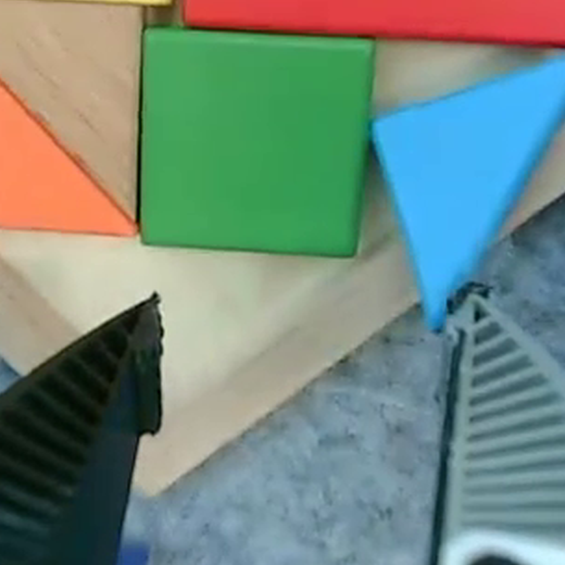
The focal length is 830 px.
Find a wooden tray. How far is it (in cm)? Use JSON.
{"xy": [245, 376], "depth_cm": 14.5}
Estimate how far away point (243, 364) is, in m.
0.15
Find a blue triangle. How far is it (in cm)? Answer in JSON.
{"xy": [467, 173], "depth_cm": 12.5}
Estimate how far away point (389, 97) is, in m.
0.14
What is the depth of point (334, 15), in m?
0.12
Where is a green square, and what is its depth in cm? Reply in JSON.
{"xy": [256, 136], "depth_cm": 13.0}
